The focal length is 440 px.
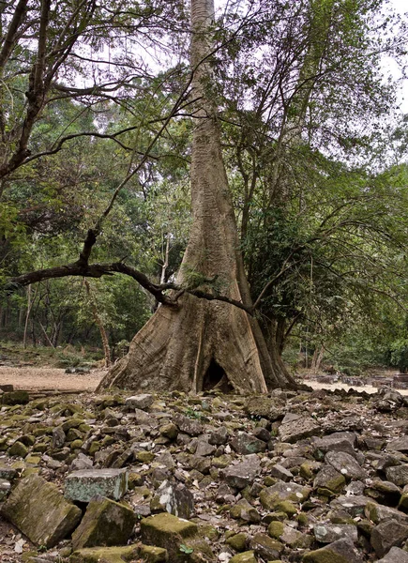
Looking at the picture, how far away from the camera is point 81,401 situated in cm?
518

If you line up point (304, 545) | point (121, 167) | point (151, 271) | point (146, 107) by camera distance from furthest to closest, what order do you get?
point (151, 271) > point (121, 167) > point (146, 107) > point (304, 545)

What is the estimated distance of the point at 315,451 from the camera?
334 cm

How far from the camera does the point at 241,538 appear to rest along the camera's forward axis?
7.82ft

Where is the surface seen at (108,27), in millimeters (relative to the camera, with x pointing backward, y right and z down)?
(-5363, -1155, -3063)

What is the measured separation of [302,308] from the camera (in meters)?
6.34

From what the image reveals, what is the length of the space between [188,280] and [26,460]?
3.19m

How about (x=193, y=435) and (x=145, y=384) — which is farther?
(x=145, y=384)

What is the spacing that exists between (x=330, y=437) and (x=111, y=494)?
1.81 metres

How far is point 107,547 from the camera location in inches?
89.4

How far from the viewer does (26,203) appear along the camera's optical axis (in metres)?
11.6

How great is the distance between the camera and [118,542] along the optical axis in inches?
92.1

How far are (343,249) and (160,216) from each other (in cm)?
1166

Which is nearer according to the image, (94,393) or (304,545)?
(304,545)

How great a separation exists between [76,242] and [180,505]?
9095 mm

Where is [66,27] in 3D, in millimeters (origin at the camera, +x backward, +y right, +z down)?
(-3584, -1112, -2047)

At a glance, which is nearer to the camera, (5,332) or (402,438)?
(402,438)

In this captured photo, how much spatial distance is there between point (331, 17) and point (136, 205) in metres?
16.9

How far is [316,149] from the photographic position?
24.5 ft

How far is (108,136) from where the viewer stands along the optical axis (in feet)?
18.4

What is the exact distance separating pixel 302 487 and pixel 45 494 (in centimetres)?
161

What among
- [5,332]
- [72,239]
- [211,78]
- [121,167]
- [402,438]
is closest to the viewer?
[402,438]

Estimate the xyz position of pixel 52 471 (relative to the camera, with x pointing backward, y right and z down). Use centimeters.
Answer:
(-323, -111, 138)
